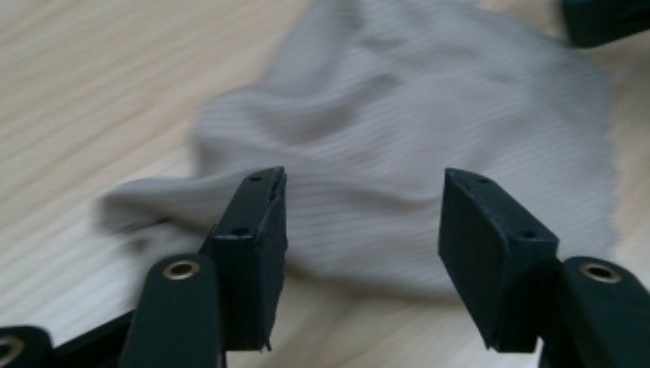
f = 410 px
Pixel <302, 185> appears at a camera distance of 14.3 cm.
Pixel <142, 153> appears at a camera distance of 16.9 cm.
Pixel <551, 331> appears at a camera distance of 7.1 cm.
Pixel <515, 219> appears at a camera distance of 7.7 cm.
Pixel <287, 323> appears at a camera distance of 14.2 cm.
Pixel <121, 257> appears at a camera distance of 14.9 cm.
